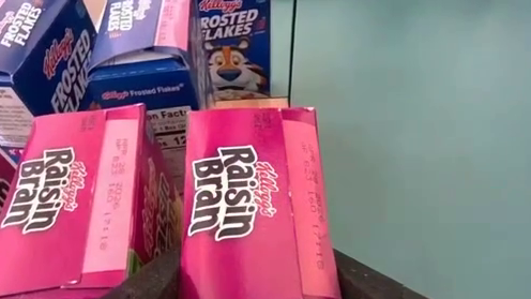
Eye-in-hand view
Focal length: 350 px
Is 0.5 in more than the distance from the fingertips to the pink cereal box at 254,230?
No.

